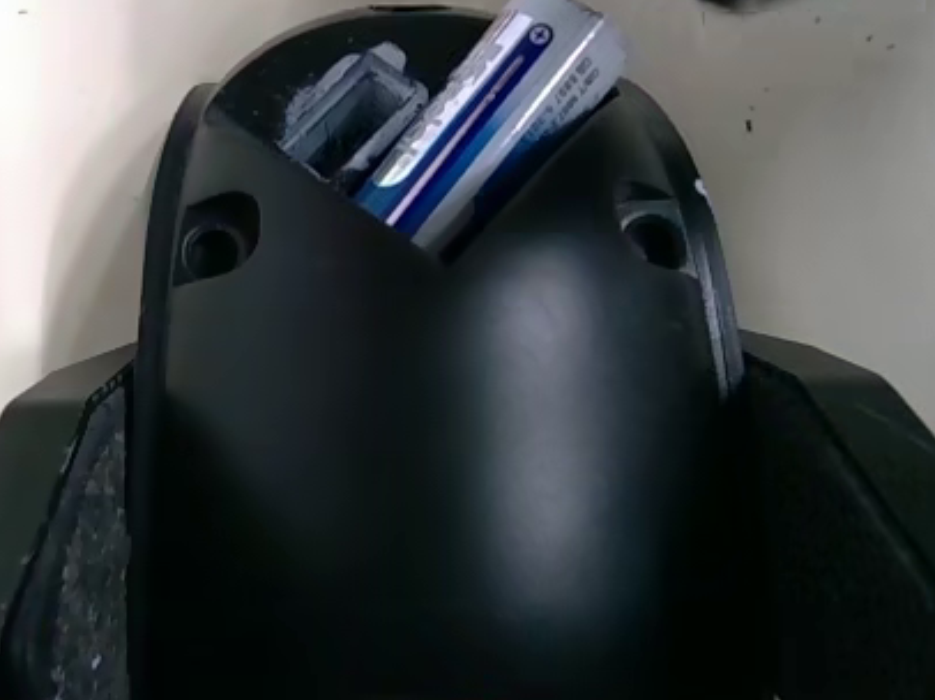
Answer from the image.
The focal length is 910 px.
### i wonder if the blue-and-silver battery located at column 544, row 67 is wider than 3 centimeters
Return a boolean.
false

